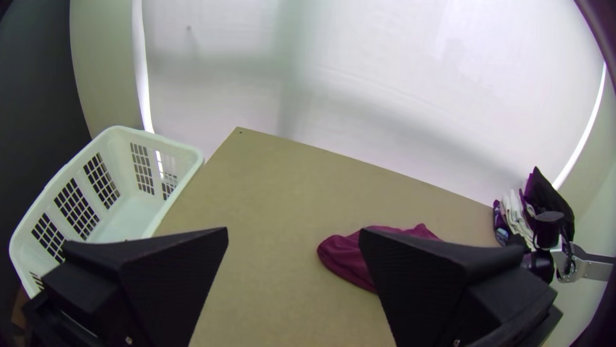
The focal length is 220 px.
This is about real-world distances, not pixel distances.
| distance point [461, 229] to point [199, 162] | 711 mm |
| point [297, 96] depth estimate | 578 mm |
| point [178, 63] distance from viewpoint | 550 mm |
| viewer distance to point [412, 210] | 494 mm |
| point [297, 96] to point [412, 210] straight line | 427 mm |
| closer: point [199, 162] or point [283, 244] | point [283, 244] |
